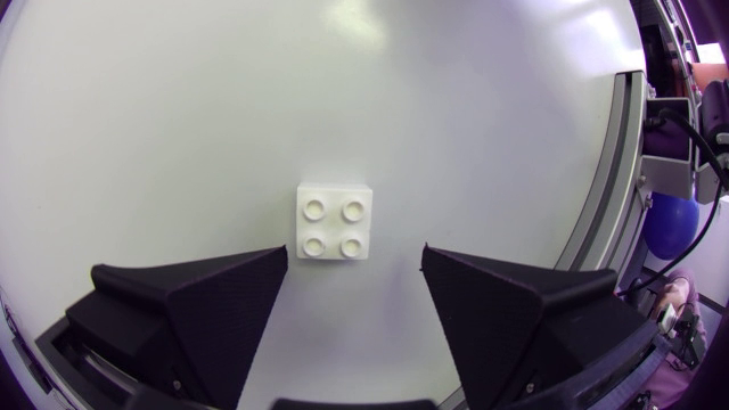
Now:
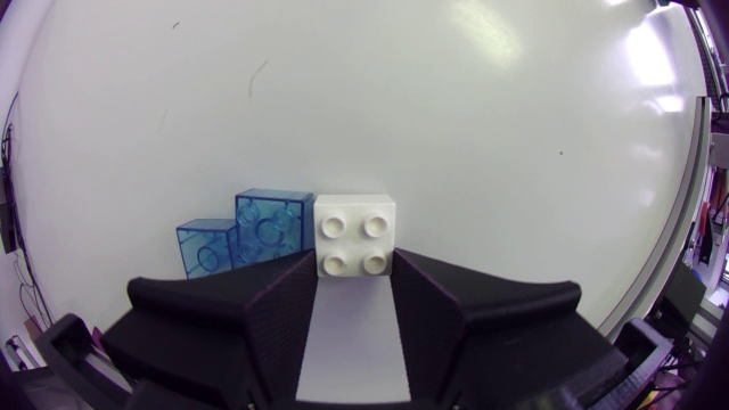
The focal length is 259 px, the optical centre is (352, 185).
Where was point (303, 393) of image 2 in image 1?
out of view
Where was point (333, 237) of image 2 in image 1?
moved
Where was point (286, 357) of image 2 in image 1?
on the gripper
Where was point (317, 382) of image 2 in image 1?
out of view
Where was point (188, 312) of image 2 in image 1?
on the gripper
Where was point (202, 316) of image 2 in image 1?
on the gripper
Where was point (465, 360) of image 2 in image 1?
on the gripper
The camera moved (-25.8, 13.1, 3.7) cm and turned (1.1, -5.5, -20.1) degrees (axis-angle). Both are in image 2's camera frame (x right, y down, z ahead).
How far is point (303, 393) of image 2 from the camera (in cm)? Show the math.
In image 1: out of view, so can't triangulate
Depth ~ 13.8 cm
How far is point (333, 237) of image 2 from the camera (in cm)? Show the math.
In image 1: it moved, so can't triangulate
Depth ~ 9.8 cm
